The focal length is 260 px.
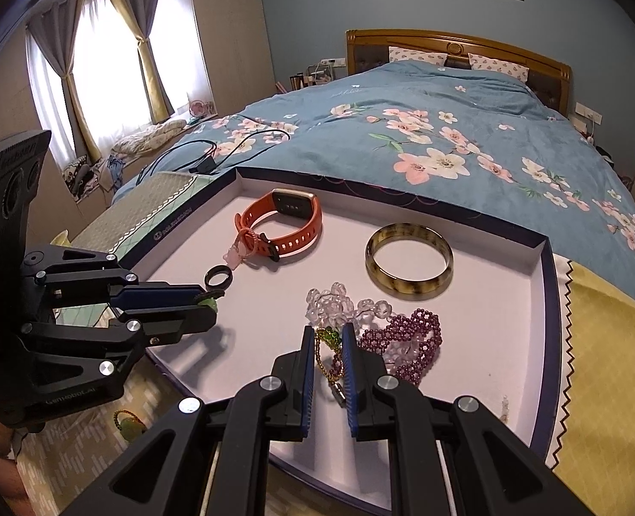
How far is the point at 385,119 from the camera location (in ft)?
1.733

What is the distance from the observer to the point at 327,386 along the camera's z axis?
0.124 meters

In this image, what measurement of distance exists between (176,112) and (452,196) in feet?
8.721

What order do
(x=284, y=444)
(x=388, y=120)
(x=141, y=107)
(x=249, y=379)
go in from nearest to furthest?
1. (x=284, y=444)
2. (x=249, y=379)
3. (x=388, y=120)
4. (x=141, y=107)

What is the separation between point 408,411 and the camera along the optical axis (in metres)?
0.062

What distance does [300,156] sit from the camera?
0.456m

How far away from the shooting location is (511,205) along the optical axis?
320mm

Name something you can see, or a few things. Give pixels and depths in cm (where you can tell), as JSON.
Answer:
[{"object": "blue floral bedspread", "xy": [432, 145], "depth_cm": 45.1}, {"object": "green-beaded gold chain", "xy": [327, 354]}, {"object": "clear bead bracelet", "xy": [338, 303]}, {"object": "green ring", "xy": [128, 422]}]

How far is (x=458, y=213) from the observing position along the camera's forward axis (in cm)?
17.1

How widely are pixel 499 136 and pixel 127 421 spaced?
96.1 cm

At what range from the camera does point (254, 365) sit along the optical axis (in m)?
0.138

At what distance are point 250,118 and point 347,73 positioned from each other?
5.246 ft

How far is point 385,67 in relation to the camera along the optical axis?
1453 millimetres

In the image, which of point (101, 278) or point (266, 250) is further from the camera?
point (266, 250)

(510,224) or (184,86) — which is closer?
(510,224)

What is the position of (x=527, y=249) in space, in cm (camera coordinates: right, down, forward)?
(15.4, -0.8, 14.7)

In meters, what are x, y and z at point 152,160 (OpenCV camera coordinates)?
(-1.327, -0.797, 1.708)

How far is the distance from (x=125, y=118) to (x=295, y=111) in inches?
75.10
